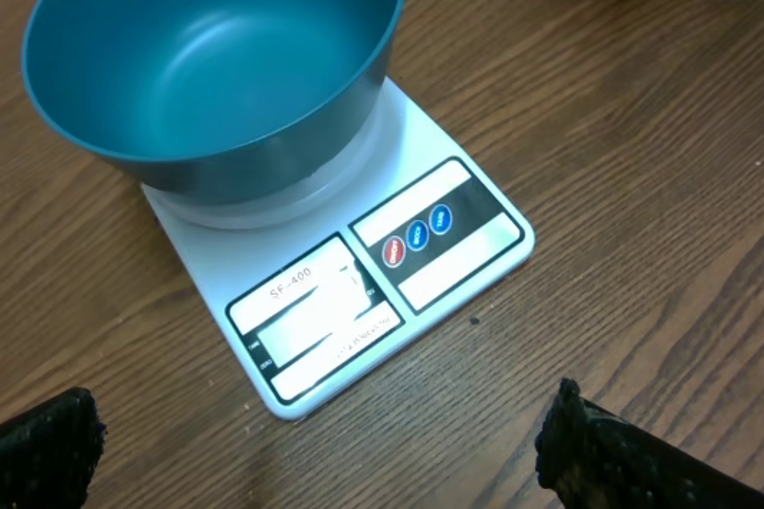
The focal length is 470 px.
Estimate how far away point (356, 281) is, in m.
0.225
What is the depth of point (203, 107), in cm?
25.8
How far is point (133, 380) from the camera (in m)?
0.240
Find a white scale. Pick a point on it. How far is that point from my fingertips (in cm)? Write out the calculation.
Where the fingertips would meet: at (324, 416), depth: about 9.5 cm
White scale: at (333, 265), depth: about 22.9 cm
Forward = object depth - fingertip depth = 22.9 - 9.5 = 13.4 cm
Right of the fingertips: about 0.3 cm
Down from the fingertips: about -2.7 cm
Distance = sqrt(forward^2 + right^2 + down^2) = sqrt(13.4^2 + 0.3^2 + (-2.7)^2) = 13.7 cm
